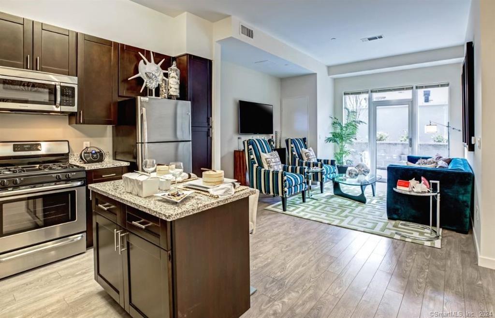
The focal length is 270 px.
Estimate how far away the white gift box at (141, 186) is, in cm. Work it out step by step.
Endpoints: (122, 180), (159, 185)
Physical span: about 23.4 cm
Apparent span = sqrt((159 - 122)^2 + (185 - 180)^2) = 37 px
Depth = focal length * physical span / apparent span = 270 * 23.4 / 37 = 170.8 cm
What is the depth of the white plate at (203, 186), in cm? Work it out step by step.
Endpoints: (184, 183), (234, 183)
Physical span: about 34.5 cm
Apparent span = 234 - 184 = 50 px
Depth = focal length * physical span / apparent span = 270 * 34.5 / 50 = 186.3 cm
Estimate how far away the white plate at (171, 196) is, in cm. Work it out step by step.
Endpoints: (157, 197), (193, 191)
Physical span: about 21.2 cm
Apparent span = sqrt((193 - 157)^2 + (197 - 191)^2) = 36 px
Depth = focal length * physical span / apparent span = 270 * 21.2 / 36 = 159.0 cm
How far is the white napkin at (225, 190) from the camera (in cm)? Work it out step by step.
Endpoints: (208, 189), (239, 185)
Physical span: about 19.0 cm
Apparent span = sqrt((239 - 208)^2 + (189 - 185)^2) = 31 px
Depth = focal length * physical span / apparent span = 270 * 19.0 / 31 = 165.5 cm
